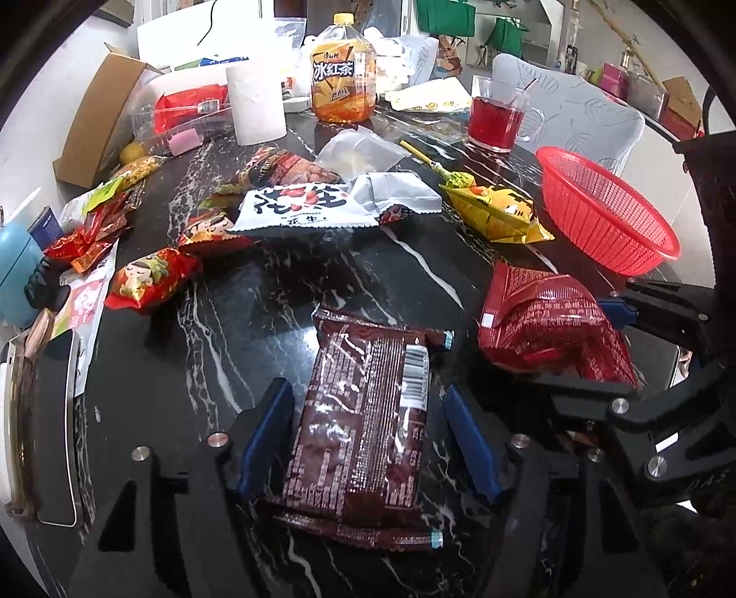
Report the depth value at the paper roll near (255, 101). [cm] It's roughly 27.8 centimetres from the lens.
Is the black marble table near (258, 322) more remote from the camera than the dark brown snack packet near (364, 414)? Yes.
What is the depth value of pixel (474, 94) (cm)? Looks like 28.6 centimetres.
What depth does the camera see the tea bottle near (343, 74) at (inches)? Roughly 12.2 inches.
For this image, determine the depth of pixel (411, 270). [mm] Depth: 173 millimetres.
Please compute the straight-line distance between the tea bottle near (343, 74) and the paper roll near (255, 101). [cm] I get 13.8 centimetres.
